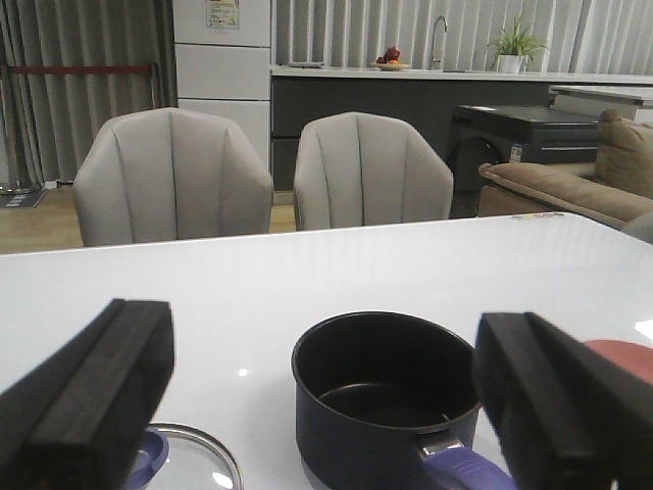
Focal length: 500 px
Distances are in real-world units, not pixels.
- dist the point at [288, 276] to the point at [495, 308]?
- 313 mm
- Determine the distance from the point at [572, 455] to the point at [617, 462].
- 6 mm
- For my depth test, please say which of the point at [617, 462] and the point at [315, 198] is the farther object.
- The point at [315, 198]
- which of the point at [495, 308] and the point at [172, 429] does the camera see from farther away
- The point at [495, 308]
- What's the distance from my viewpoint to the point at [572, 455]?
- 71 mm
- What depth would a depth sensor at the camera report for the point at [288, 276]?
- 791 mm
